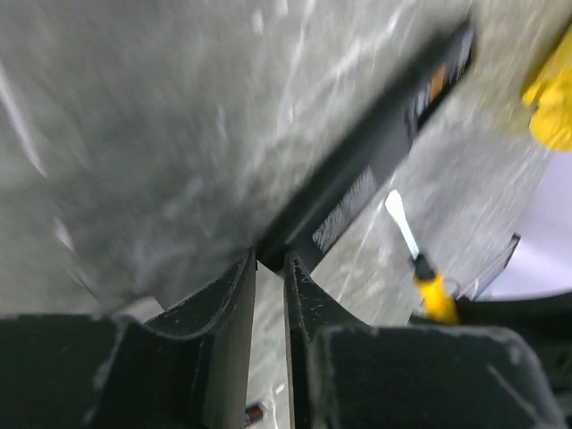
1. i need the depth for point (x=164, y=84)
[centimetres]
9.7 cm
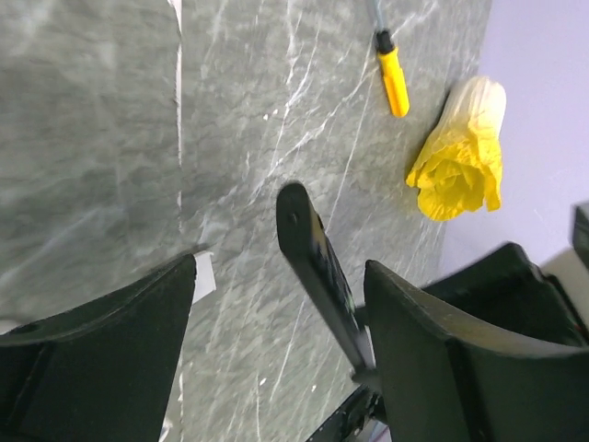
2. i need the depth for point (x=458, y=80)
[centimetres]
55.2 cm
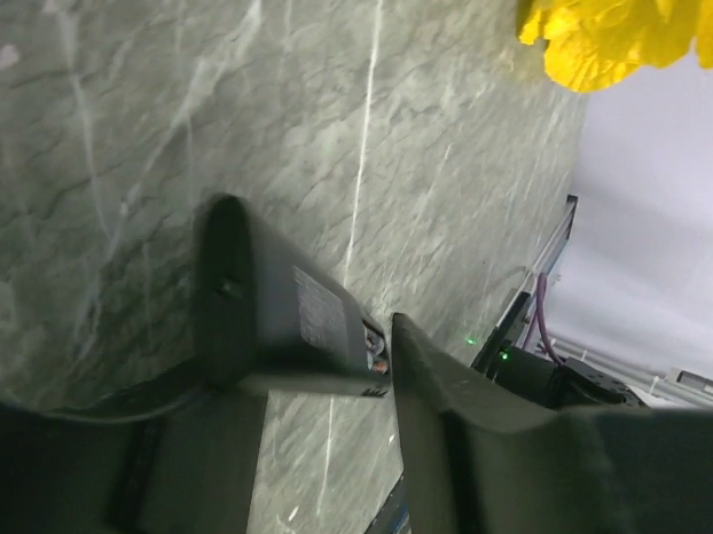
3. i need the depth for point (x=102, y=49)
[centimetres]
9.2 cm
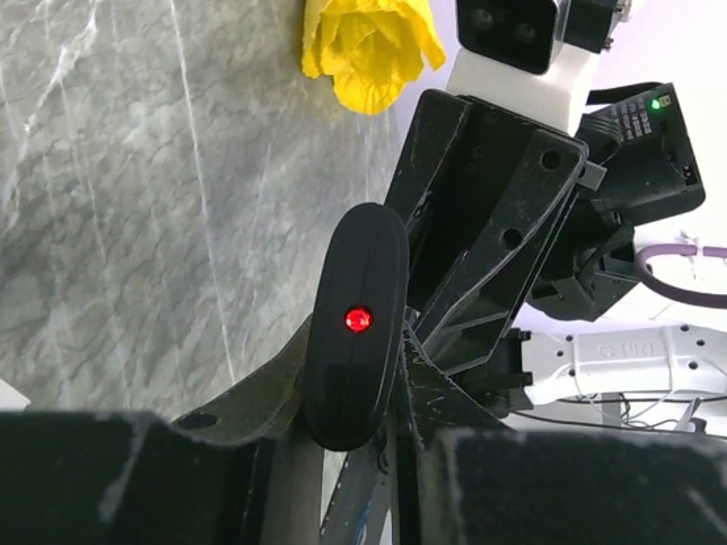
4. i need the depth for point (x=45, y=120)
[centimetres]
20.3 cm
